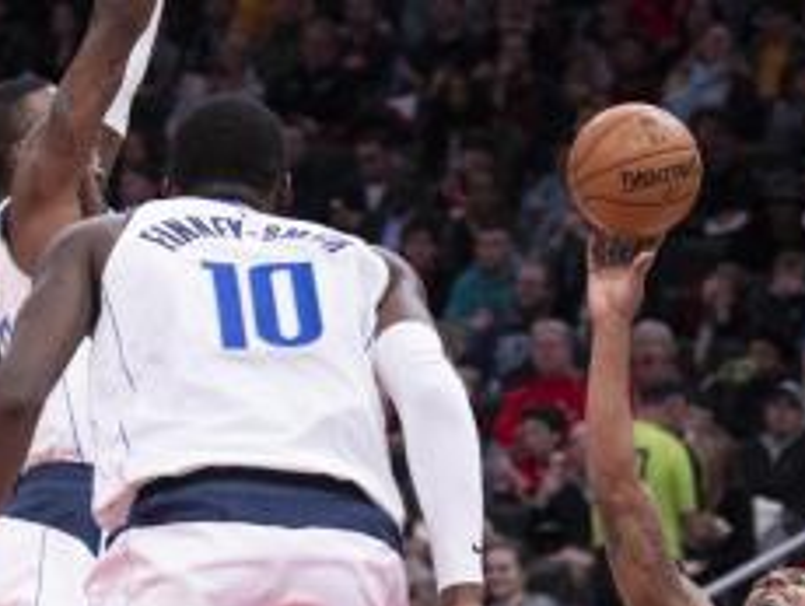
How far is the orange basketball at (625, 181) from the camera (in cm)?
755.1
